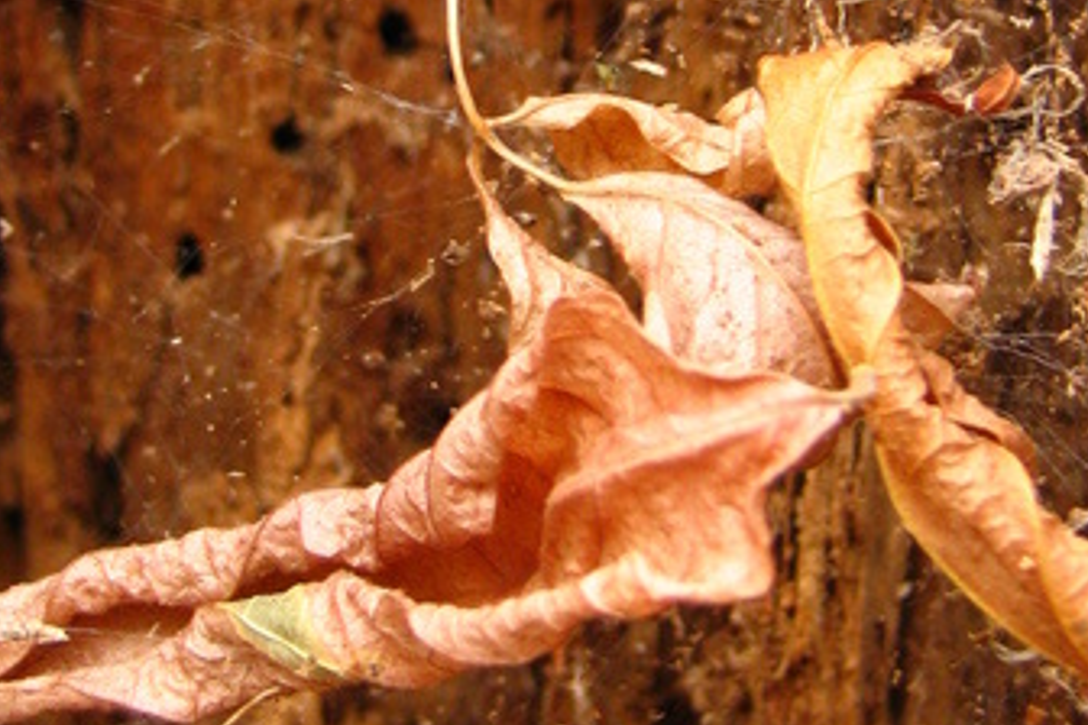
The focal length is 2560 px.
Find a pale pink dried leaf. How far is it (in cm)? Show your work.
Position in the image: (565, 506)
Edges: (267, 648), (856, 396)
Size in the image = √((856 - 267)² + (648 - 396)²) = 641 px
Physical size ≈ 4.3 cm
Depth = focal length · physical size / size in the image = 2560 · 4.3 / 641 = 17.2 cm
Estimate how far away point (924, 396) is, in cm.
17.0
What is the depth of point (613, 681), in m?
0.215
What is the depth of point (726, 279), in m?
0.179
